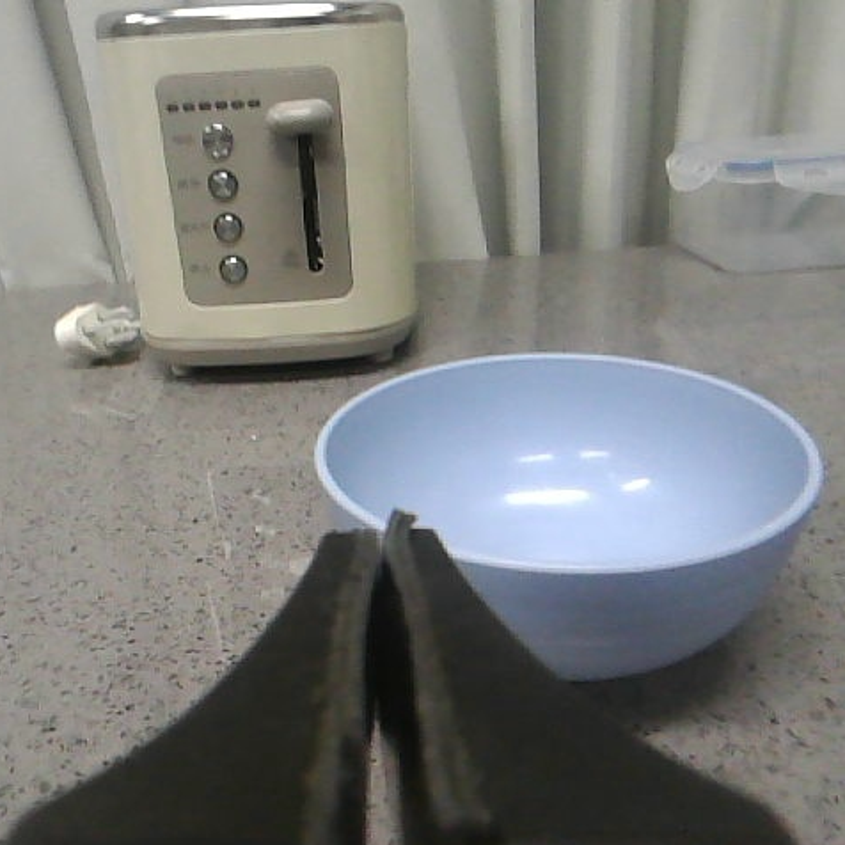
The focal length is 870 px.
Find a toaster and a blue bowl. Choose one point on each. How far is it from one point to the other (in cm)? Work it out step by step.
Toaster: at (260, 114), depth ≈ 40.1 cm
Blue bowl: at (618, 501), depth ≈ 29.1 cm
Difference in the image plane ≈ 21.1 cm
Depth difference = 40.1 - 29.1 = 11.0 cm
Total distance = sqrt(difference in the image plane^2 + depth difference^2) = sqrt(21.1^2 + 11.0^2) = 23.8 cm
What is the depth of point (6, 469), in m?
0.380
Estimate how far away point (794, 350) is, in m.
0.455
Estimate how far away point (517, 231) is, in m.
0.695
